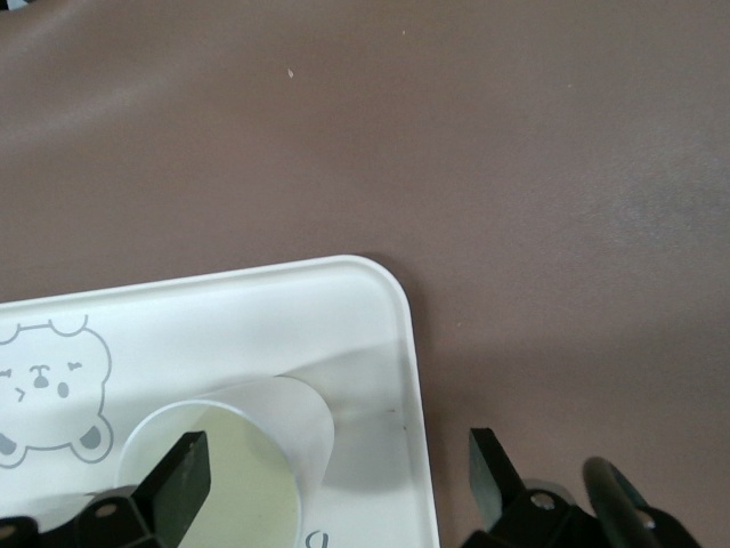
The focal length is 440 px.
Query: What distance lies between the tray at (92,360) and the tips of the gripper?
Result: 18.7 centimeters
